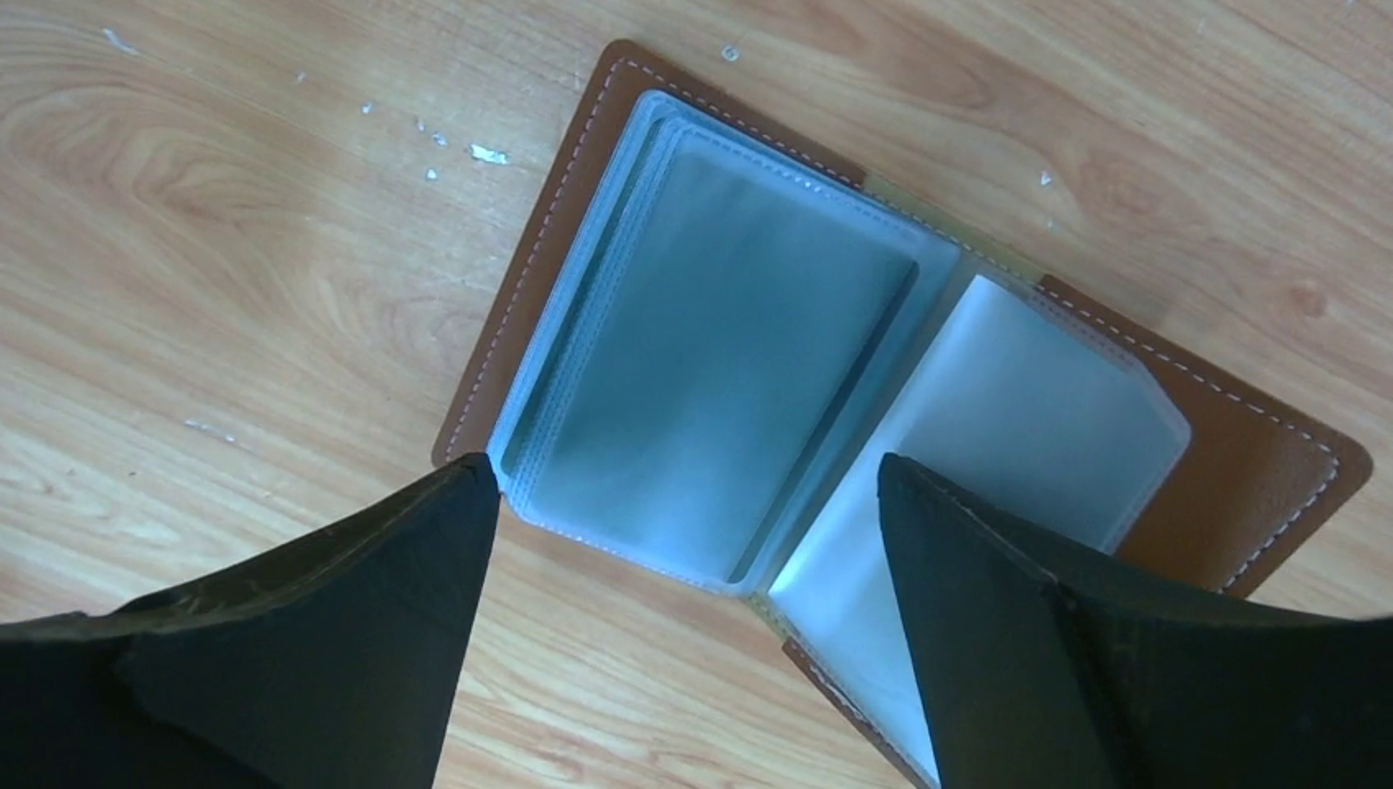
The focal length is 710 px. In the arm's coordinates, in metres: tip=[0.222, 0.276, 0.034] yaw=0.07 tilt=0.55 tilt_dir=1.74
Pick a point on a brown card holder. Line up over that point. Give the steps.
Brown card holder: at (1255, 469)
Where the gripper would land: (664, 463)
Gap right in the picture ≈ 0.098 m
Gap up in the picture ≈ 0.017 m
Picture right, in the arm's axes = (cos(yaw), sin(yaw)) = (cos(0.07), sin(0.07)) = (0.998, 0.070)
Picture up, in the arm's axes = (-sin(yaw), cos(yaw)) = (-0.070, 0.998)
Move = gap right · picture right + gap up · picture up = 0.098 · (0.998, 0.070) + 0.017 · (-0.070, 0.998) = (0.097, 0.024) m
New position = tip + move = (0.222, 0.276) + (0.097, 0.024) = (0.319, 0.300) m
Distance to move = √(0.097² + 0.024²) = 0.100 m
Lined up already (within 0.02 m)? 0.100 ≥ 0.02, so no
